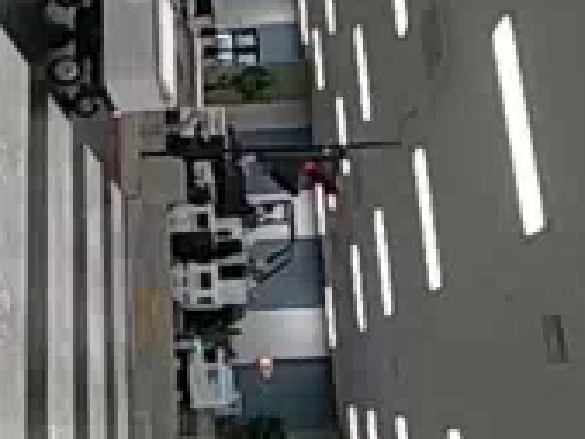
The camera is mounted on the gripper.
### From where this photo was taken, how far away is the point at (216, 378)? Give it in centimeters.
927.3 cm

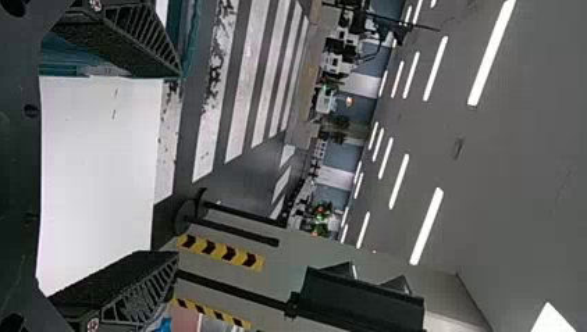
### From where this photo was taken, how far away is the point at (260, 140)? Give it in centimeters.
474.5 cm

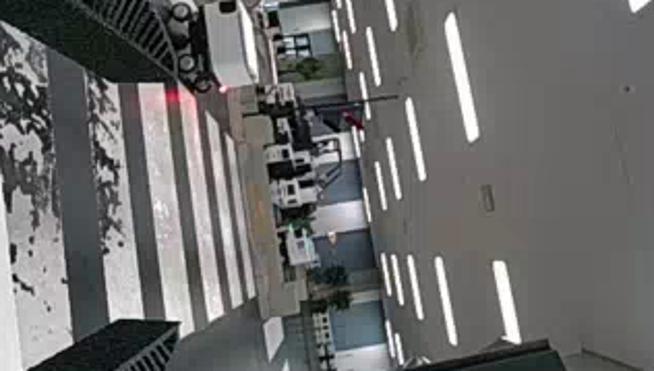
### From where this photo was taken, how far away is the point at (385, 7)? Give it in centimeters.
739.4 cm

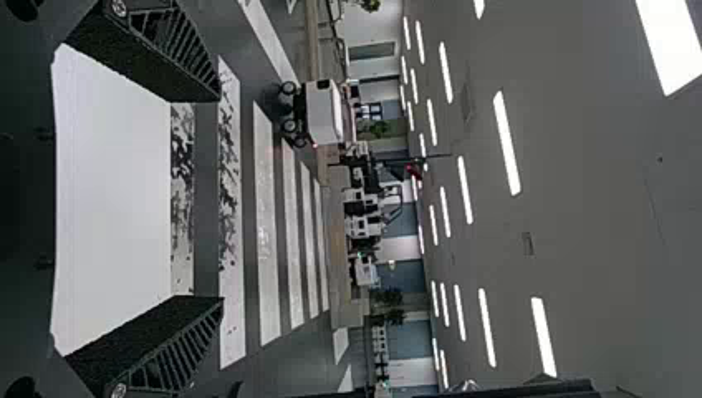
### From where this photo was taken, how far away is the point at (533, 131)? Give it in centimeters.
356.9 cm

